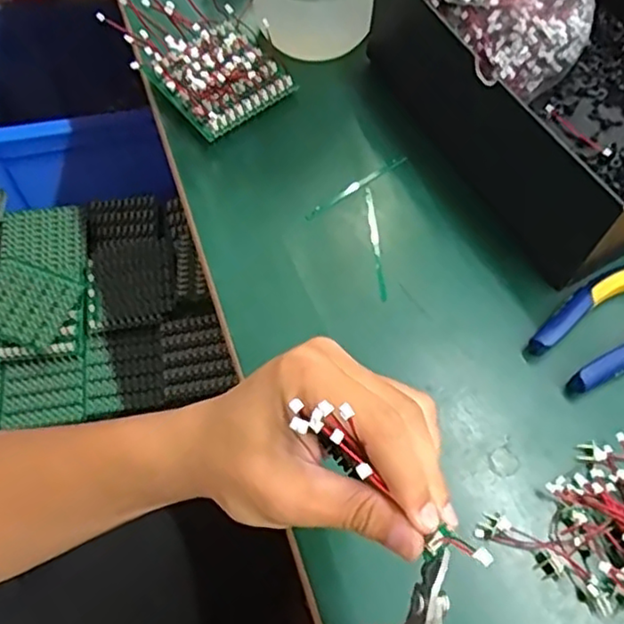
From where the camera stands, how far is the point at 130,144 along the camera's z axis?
785mm

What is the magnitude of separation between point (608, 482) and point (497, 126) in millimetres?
242

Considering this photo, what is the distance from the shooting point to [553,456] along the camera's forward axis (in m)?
0.379

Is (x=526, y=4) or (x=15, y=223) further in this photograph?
(x=15, y=223)

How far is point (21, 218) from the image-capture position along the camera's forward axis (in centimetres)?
72.5

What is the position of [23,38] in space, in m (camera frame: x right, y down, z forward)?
(-0.475, -0.450, 1.083)

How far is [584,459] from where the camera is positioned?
1.233 ft

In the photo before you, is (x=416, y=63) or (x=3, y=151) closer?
(x=416, y=63)

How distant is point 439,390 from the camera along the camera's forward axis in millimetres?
400

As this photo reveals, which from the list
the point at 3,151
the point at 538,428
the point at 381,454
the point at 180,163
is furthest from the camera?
the point at 3,151

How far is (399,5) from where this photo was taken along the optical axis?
0.464m

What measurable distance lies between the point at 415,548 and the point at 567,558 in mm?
148

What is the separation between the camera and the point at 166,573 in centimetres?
52.6

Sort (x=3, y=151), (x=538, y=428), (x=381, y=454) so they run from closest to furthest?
(x=381, y=454), (x=538, y=428), (x=3, y=151)

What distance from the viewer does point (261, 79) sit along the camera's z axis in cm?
48.3

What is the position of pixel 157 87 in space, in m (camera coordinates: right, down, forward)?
(-0.111, -0.160, 0.472)

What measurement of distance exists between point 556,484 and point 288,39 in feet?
1.140

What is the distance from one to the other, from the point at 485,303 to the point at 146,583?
0.342 m

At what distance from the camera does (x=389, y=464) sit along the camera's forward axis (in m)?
0.244

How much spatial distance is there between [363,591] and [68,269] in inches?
19.06

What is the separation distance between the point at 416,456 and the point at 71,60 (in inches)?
44.33

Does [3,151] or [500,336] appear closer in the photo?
[500,336]

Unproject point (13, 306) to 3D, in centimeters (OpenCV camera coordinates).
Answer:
(-29.7, -0.5, 65.2)
